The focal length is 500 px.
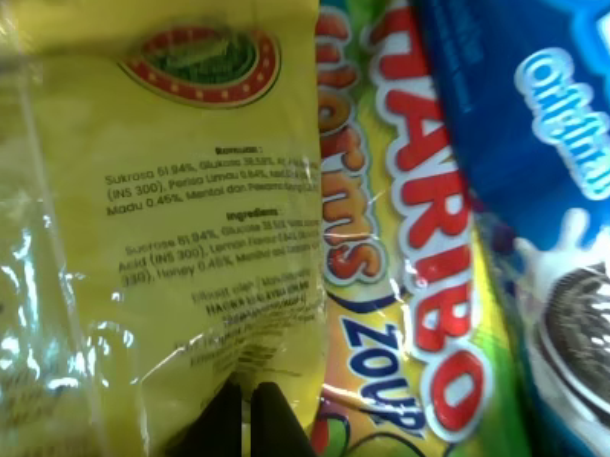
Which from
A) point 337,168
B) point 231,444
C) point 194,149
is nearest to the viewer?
point 231,444

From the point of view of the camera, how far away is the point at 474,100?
114mm

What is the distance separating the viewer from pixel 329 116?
12.1 cm

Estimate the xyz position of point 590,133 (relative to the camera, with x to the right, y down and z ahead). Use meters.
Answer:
(0.057, -0.019, 0.107)

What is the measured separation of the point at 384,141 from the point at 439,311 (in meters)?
0.045

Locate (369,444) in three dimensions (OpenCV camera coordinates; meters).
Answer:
(0.016, 0.055, 0.129)

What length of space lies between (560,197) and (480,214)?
0.018 metres

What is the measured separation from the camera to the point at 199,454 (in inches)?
2.49

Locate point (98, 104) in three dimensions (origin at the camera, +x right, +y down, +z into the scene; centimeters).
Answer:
(-3.9, -2.3, 8.9)

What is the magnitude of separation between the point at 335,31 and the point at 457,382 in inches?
3.66

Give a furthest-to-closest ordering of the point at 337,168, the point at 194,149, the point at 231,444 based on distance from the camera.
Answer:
the point at 337,168, the point at 194,149, the point at 231,444

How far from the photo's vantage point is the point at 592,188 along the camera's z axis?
11.0 centimetres

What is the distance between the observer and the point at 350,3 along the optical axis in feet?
0.396

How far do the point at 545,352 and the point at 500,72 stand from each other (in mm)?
67

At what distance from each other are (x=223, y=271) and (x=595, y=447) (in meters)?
0.099

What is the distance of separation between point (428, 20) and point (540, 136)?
3.5 cm

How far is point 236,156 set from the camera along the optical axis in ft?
0.327

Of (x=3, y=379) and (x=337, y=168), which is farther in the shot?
(x=337, y=168)

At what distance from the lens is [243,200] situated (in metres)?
0.099

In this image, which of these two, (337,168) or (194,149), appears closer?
(194,149)

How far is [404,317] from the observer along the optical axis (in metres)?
0.127

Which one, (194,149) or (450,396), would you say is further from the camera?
(450,396)

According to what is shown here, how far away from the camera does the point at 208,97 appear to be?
0.324 ft
